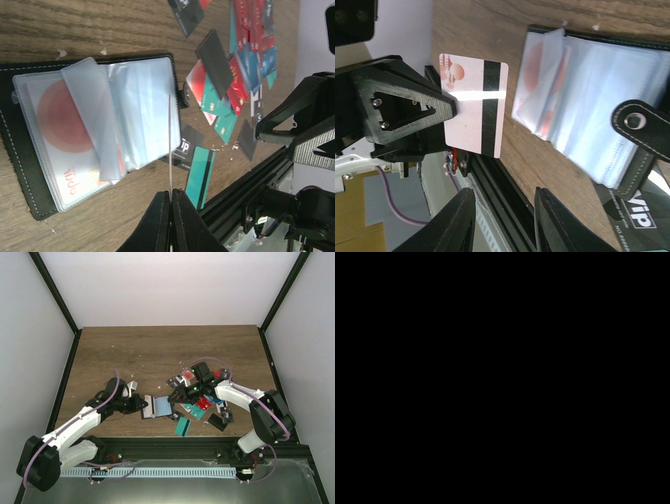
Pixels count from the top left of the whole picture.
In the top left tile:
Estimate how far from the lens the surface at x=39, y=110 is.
128 mm
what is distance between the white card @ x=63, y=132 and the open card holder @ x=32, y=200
51 mm
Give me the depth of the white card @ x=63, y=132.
139 mm
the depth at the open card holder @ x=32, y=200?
138 mm
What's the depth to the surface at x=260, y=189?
456 mm
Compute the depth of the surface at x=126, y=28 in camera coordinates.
181 mm
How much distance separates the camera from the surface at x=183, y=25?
234 mm
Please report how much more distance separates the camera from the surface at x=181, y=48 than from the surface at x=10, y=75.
114 mm
